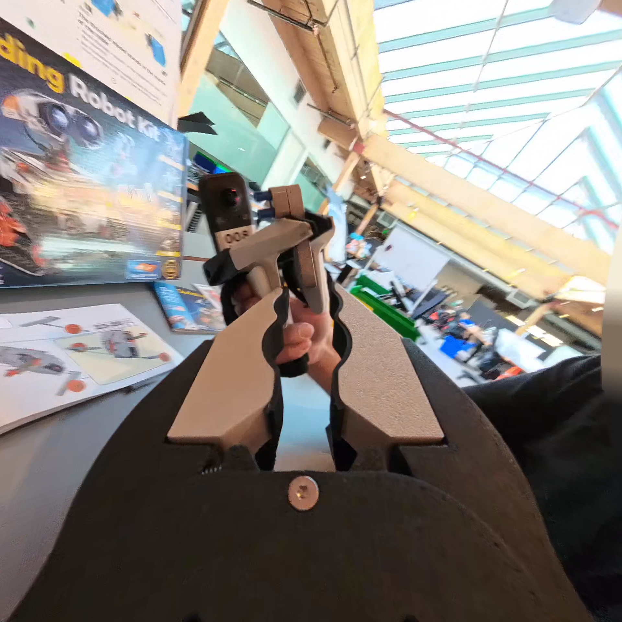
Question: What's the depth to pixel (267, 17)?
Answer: About 411.5 centimeters

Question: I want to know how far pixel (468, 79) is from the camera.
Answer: About 488.6 centimeters

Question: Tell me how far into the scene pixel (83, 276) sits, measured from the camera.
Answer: About 30.4 centimeters

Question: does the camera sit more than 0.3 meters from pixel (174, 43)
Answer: Yes

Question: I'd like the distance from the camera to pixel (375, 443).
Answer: About 6.5 centimeters

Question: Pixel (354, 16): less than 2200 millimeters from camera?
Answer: No

